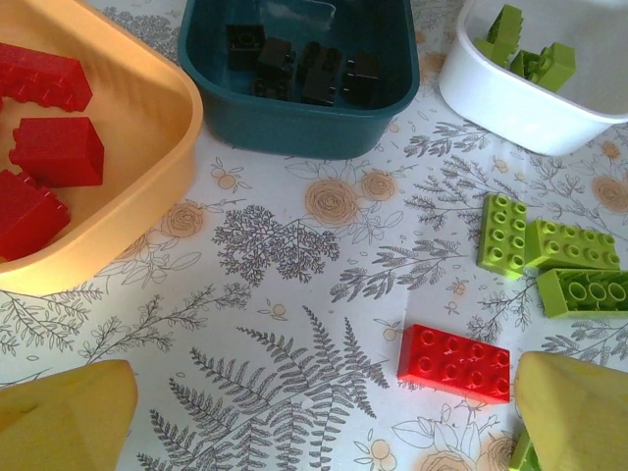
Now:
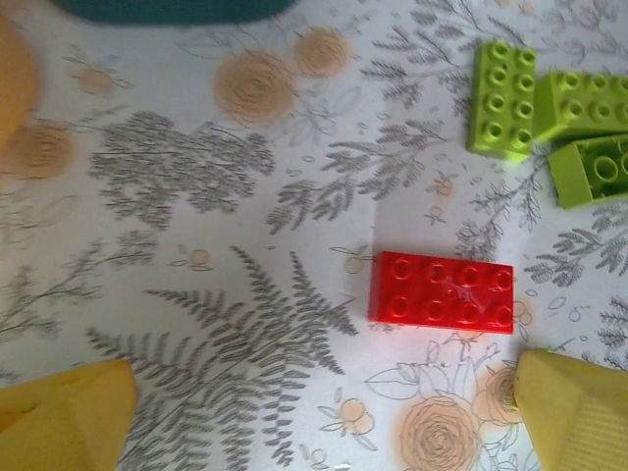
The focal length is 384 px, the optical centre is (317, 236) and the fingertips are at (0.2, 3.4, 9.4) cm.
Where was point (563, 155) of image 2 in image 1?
[547, 278]
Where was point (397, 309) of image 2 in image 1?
[423, 366]
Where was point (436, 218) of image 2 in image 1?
[452, 310]
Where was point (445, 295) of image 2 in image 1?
[459, 363]
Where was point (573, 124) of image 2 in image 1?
[553, 256]
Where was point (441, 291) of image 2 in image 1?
[456, 359]
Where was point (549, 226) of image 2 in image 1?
[538, 329]
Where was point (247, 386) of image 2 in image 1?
[301, 414]
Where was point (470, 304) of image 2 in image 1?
[477, 372]
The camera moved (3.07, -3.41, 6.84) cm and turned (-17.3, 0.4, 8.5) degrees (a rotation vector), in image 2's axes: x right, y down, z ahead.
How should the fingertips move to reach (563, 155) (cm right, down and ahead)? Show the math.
Match in image 1: (547, 278)
Lens distortion: small
Without the rotation = (547, 278) rotated by (17.3, -0.4, -8.5) degrees = (544, 126)
Parallax in y = 126 − 155 = -29 px
Pixels from centre = 126 − 236 = -110 px
Depth = (focal length × move down − pixels from centre × move ahead) / parallax = (384 × (-3.41) − (-110) × 6.84) / (-29) = (-1309.44 − (-752.4)) / (-29) = -557.04 / (-29) = 19.2 cm
Right of the camera ≈ 12.5 cm
Down from the camera ≈ -4.1 cm
From the fingertips = (right, down, depth) − fingertips = (12.5, -4.1, 19.2) − (0.2, 3.4, 9.4) = (12.3, -7.5, 9.8) cm
Between the fingers? no
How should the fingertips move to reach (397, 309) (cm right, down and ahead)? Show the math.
Match in image 1: (423, 366)
Lens distortion: small
Without the rotation = (423, 366) rotated by (17.3, -0.4, -8.5) degrees = (424, 230)
Parallax in y = 230 − 309 = -79 px
Pixels from centre = 230 − 236 = -6 px
Depth = (focal length × move down − pixels from centre × move ahead) / parallax = (384 × (-3.41) − (-6) × 6.84) / (-79) = (-1309.44 − (-41.04)) / (-79) = -1268.4 / (-79) = 16.1 cm
Right of the camera = (x − centre x) × depth / focal length = (397 − 317) × 16.1 / 384 = 3.4 cm
Down from the camera = (y − centre y) × depth / focal length = (309 − 236) × 16.1 / 384 = 3.1 cm
From the fingertips = (right, down, depth) − fingertips = (3.4, 3.1, 16.1) − (0.2, 3.4, 9.4) = (3.2, -0.3, 6.7) cm
Between the fingers? no
